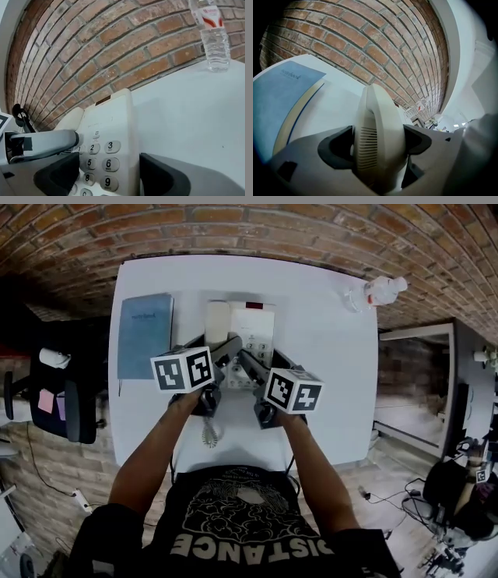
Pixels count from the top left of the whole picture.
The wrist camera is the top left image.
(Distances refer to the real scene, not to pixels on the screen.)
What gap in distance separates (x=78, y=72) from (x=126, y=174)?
381mm

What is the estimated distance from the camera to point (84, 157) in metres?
0.076

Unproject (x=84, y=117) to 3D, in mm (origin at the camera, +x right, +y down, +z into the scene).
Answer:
(-60, 30, 117)

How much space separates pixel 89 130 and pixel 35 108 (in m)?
0.743

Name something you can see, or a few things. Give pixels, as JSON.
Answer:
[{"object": "water bottle", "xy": [212, 25]}]

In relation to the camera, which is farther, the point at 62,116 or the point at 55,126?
the point at 55,126

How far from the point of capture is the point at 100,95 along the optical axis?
0.371 metres

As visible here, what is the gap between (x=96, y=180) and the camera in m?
0.053

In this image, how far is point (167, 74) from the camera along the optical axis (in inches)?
12.21

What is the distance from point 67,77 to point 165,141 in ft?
1.423

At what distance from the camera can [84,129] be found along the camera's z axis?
10.2cm

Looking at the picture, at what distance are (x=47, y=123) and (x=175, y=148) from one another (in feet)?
2.807

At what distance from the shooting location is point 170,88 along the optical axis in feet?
0.813

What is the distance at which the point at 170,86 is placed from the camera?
24.9 centimetres

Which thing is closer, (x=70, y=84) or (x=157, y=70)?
(x=157, y=70)

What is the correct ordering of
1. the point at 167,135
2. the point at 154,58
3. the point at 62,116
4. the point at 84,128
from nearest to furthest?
the point at 84,128 → the point at 167,135 → the point at 154,58 → the point at 62,116

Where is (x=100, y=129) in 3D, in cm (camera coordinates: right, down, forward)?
(-2.7, 3.9, 9.4)

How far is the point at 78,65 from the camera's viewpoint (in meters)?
0.313
